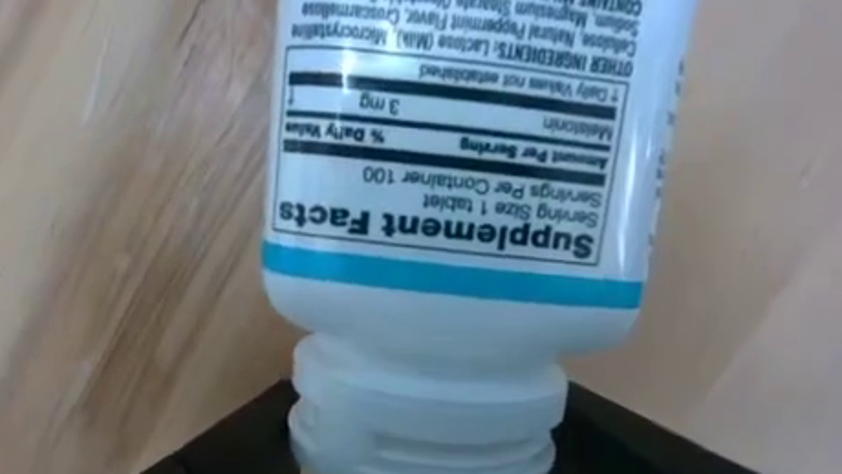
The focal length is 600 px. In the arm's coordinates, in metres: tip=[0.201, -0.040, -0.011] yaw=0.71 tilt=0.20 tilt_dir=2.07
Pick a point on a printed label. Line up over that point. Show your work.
Printed label: at (478, 169)
Going straight down, the gripper lands at: (419, 405)
Gap right in the image ≈ 0.001 m
Gap up in the image ≈ 0.040 m
Image right, in the arm's axes = (cos(yaw), sin(yaw)) = (cos(0.71), sin(0.71)) = (0.758, 0.652)
Image up, in the arm's axes = (-sin(yaw), cos(yaw)) = (-0.652, 0.758)
Move = gap right · image right + gap up · image up = 0.001 · (0.758, 0.652) + 0.040 · (-0.652, 0.758) = (-0.025, 0.031) m
New position = tip + move = (0.201, -0.040) + (-0.025, 0.031) = (0.176, -0.009) m
Length of the move = √((-0.025)² + 0.031²) = 0.040 m
Lined up before moving (within 0.02 m)? 0.040 ≥ 0.02, so no
